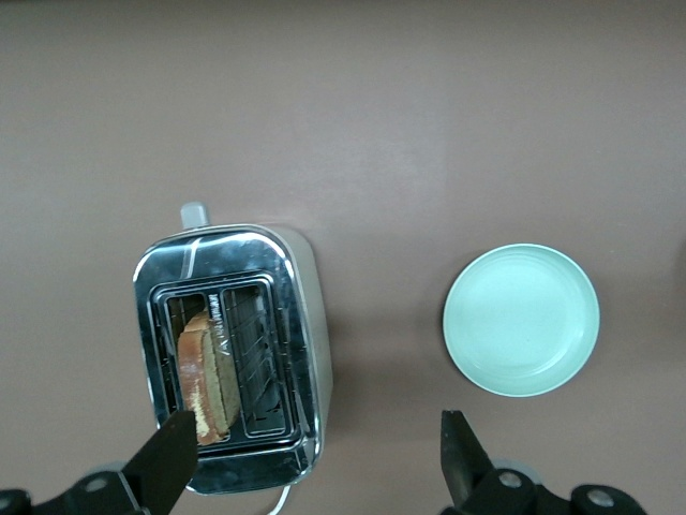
farther from lens, the mint-green plate seen at (522, 311) or the toaster seen at (247, 274): The mint-green plate.
the mint-green plate seen at (522, 311) real width: 20 centimeters.
est. distance the mint-green plate seen at (522, 311) to the toaster seen at (247, 274): 37 centimeters.
